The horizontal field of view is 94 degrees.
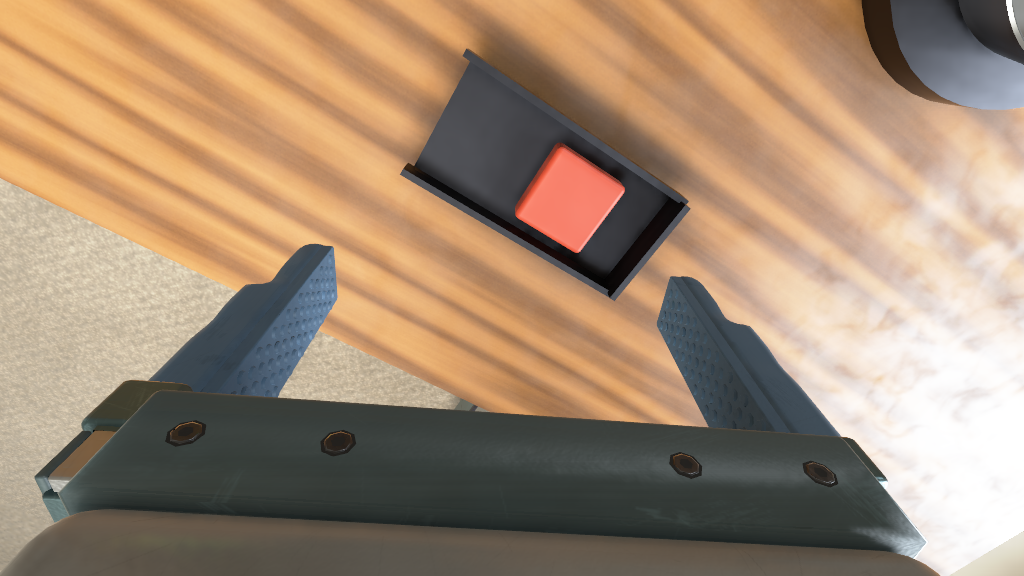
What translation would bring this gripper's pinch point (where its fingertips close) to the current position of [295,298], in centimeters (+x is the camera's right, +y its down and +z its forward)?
(-5.4, 0.3, -3.7)

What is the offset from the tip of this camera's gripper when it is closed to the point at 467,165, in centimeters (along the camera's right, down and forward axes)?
(-3.1, -9.2, 20.1)

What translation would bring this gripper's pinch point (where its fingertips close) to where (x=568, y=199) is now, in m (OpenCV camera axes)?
(0.045, -0.065, 0.191)

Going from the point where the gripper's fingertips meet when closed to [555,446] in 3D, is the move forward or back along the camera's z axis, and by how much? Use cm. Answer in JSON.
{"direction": "back", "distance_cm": 9.2}

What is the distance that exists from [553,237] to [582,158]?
6.2cm

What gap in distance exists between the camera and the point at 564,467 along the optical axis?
2.70 inches

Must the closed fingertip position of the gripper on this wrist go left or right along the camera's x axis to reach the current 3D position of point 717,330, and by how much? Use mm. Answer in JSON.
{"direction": "right", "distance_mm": 60}

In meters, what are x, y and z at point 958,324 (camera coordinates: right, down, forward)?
(0.415, 0.034, 0.449)

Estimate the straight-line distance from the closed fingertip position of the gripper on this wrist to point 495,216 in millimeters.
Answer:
222

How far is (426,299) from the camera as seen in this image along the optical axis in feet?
1.42

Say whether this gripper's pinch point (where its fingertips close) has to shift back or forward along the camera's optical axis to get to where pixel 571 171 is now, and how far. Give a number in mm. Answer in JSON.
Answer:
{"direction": "forward", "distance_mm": 182}

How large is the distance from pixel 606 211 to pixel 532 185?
0.06 metres

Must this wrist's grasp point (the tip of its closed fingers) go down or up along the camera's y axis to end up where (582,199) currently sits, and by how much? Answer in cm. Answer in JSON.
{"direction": "up", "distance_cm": 6.5}

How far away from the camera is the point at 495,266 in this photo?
16.52 inches

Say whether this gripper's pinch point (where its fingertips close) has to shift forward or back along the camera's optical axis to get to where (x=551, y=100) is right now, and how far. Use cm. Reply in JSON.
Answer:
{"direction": "forward", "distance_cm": 19.5}

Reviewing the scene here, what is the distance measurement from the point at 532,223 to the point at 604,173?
0.06m

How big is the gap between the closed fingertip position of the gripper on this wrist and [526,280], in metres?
0.26

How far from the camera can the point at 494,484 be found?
65mm

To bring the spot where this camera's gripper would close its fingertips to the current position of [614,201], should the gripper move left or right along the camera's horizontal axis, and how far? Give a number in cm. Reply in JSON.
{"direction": "right", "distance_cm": 7.9}

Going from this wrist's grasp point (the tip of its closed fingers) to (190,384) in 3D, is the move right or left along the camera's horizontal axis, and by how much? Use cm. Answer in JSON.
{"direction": "left", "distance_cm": 5.8}
